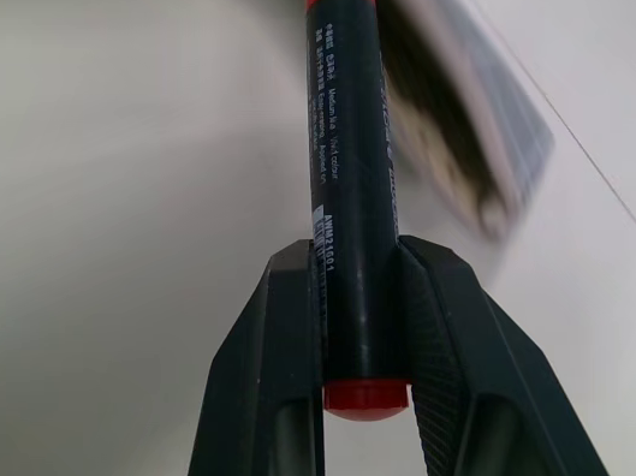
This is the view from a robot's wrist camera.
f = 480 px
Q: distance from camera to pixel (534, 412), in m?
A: around 0.058 m
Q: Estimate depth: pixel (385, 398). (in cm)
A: around 8.1 cm
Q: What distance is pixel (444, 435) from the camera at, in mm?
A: around 66 mm
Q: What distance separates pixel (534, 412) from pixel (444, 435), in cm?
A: around 1.3 cm
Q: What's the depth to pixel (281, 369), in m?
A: around 0.062 m
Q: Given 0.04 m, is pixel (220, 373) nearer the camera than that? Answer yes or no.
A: no
